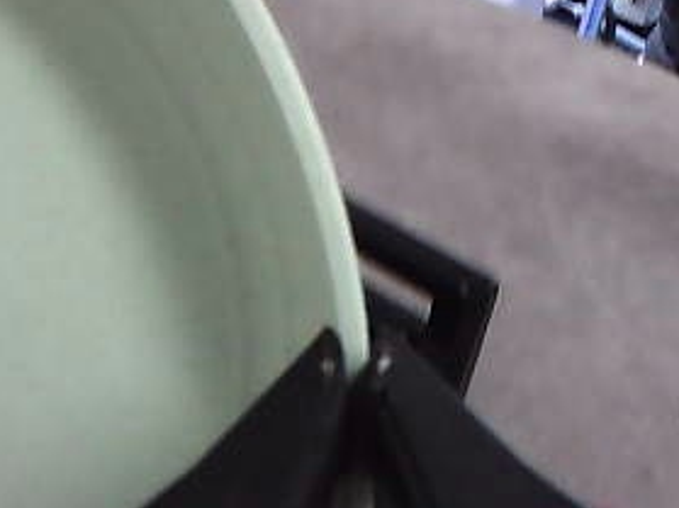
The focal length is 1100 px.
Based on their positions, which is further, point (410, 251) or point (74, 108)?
point (410, 251)

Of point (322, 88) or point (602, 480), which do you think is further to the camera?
point (322, 88)

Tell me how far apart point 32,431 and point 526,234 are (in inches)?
20.49

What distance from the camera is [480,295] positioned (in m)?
0.49

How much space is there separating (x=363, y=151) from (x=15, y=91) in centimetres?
55.0

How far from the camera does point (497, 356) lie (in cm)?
57.0

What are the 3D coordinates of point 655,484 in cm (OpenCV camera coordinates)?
(14.5, 10.5, 51.7)

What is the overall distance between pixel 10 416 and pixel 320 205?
0.07 metres

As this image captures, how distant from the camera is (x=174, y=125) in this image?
0.499 feet

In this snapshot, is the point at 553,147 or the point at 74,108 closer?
the point at 74,108

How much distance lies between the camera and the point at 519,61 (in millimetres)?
849

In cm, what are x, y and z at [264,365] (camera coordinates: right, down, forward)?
(-1.0, 1.5, 15.4)

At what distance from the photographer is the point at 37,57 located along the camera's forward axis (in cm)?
15.8

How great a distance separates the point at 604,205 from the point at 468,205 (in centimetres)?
9.4

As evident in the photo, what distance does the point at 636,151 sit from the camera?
76.4 cm

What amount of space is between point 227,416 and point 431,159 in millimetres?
561

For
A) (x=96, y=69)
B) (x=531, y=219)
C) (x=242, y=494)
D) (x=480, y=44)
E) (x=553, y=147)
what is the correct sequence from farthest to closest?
(x=480, y=44)
(x=553, y=147)
(x=531, y=219)
(x=96, y=69)
(x=242, y=494)

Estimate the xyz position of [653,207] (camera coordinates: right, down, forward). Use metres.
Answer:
(0.202, -0.030, 0.709)

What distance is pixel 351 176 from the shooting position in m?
0.68

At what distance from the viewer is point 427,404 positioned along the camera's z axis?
0.362 ft

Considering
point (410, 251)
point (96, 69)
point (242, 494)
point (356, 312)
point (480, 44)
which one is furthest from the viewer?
point (480, 44)

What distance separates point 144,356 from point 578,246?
0.53 m

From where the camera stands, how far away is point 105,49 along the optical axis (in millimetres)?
153
